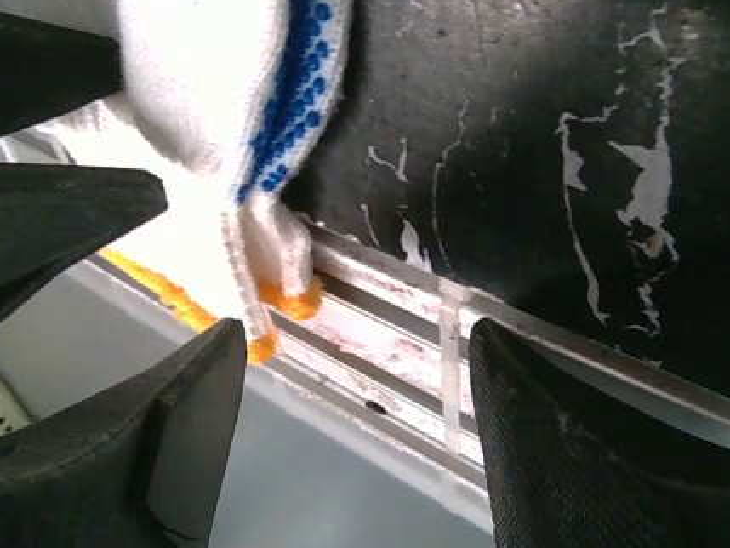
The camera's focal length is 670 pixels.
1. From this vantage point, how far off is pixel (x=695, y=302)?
About 11.1 centimetres.
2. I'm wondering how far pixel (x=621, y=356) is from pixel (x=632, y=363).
About 0.2 centimetres.
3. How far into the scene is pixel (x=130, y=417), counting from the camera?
About 8.8 centimetres.
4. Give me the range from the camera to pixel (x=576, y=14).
About 9.3 centimetres.
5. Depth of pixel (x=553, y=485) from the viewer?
About 8.6 centimetres.
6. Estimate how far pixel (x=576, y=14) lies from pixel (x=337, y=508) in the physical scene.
About 22.6 centimetres.
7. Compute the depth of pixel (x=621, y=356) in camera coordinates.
About 13.0 centimetres.
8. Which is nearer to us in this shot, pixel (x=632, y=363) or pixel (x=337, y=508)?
Pixel (x=632, y=363).
